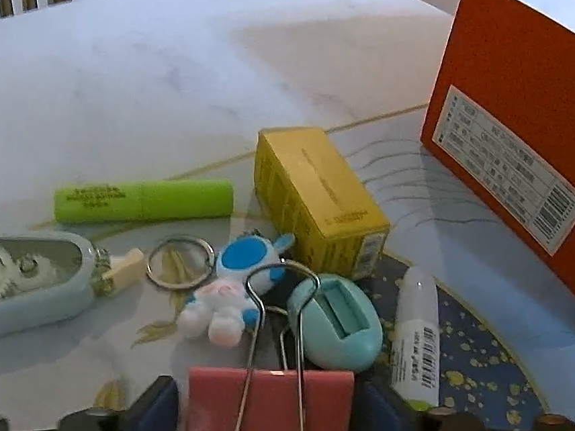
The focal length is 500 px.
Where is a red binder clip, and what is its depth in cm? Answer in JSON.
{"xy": [254, 417], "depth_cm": 13.4}
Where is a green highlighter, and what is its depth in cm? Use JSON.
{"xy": [150, 199], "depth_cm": 21.4}
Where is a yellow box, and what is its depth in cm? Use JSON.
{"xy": [307, 187], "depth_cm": 20.0}
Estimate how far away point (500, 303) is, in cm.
21.2
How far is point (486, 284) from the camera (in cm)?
21.9
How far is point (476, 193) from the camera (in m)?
0.260
